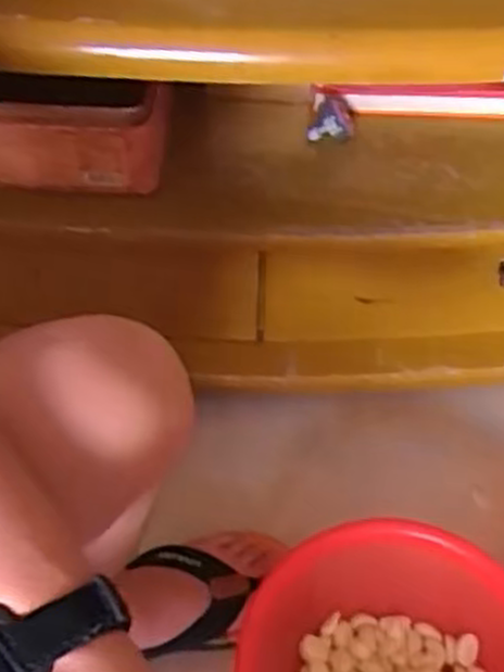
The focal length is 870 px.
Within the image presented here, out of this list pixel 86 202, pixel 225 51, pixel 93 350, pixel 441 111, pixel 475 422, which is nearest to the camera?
pixel 93 350

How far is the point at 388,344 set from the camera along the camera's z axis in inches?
36.99

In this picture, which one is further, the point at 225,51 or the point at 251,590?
the point at 251,590

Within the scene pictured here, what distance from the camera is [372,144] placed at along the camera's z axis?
0.85m

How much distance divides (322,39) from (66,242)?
1.087 ft

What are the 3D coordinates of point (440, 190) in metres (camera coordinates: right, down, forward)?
(0.178, -0.138, 0.810)

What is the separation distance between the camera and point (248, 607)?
838mm

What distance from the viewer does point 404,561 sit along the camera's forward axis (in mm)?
806

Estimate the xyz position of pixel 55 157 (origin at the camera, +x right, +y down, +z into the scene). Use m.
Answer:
(-0.173, -0.158, 0.765)

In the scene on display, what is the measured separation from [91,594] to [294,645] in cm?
51.1

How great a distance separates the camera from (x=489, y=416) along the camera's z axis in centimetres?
103.5

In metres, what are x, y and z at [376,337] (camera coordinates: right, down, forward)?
(0.134, 0.001, 0.929)

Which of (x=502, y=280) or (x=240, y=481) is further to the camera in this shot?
(x=240, y=481)

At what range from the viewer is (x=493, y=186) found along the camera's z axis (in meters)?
0.83

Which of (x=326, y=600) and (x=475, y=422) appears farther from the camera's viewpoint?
(x=475, y=422)

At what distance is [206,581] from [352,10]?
0.52m

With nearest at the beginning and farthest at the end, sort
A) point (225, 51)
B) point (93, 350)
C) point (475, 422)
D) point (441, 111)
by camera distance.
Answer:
point (93, 350) → point (225, 51) → point (441, 111) → point (475, 422)

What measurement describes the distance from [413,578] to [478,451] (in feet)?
0.70

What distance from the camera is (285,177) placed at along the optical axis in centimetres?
82.9

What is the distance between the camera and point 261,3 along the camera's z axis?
2.204 ft

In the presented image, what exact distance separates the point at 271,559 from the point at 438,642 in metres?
0.17

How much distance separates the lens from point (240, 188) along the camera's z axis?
817 mm

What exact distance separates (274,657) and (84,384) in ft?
1.62
